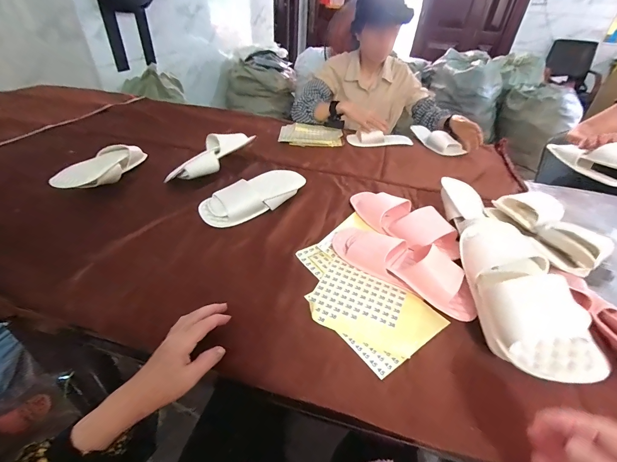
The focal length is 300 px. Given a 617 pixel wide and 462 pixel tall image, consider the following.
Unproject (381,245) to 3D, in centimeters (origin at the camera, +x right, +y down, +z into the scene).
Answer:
(13.5, 2.7, 56.1)

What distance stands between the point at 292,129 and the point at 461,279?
2.663ft

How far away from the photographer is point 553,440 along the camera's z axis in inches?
9.80

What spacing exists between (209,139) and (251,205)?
0.888 ft

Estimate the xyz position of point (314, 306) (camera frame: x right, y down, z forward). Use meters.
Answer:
(0.010, 0.119, 0.477)

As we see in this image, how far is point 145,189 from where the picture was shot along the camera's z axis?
0.889 m

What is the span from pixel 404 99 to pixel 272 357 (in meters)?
1.191

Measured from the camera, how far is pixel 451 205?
611 millimetres

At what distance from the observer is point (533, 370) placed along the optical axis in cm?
35.2

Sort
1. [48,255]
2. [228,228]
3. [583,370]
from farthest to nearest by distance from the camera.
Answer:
[48,255]
[228,228]
[583,370]

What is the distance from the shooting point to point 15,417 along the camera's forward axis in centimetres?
103.0

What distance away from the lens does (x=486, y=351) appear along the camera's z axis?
42.5cm

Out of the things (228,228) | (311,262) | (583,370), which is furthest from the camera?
(228,228)

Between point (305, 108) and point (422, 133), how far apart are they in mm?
428

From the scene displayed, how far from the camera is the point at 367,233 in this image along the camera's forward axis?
57.8 cm

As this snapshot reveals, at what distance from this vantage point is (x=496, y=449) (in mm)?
348

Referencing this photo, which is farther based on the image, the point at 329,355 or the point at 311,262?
the point at 311,262

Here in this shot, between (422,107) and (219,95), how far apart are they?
1889 mm

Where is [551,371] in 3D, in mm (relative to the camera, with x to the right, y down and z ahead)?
(278, 160, 345)

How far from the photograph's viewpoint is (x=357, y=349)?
419mm

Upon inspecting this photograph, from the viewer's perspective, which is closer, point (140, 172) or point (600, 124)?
point (140, 172)

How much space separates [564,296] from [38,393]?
1.540 metres
